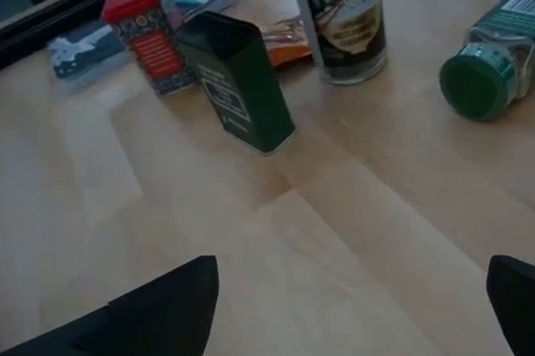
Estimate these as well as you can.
Distance and direction, both horizontal and vertical, from the gripper's aim to the box at <236, 80>?
(A) 6 cm to the right, then 4 cm down
(B) 6 cm to the right, then 4 cm up
(C) 6 cm to the left, then 4 cm down
(D) 6 cm to the left, then 4 cm up
=> (D) 6 cm to the left, then 4 cm up
How far in front of the tool tip does the box at <236, 80> sit along the tool axis, ignoring sideways offset?
(A) 31 cm
(B) 10 cm
(C) 21 cm
(D) 15 cm
=> (D) 15 cm
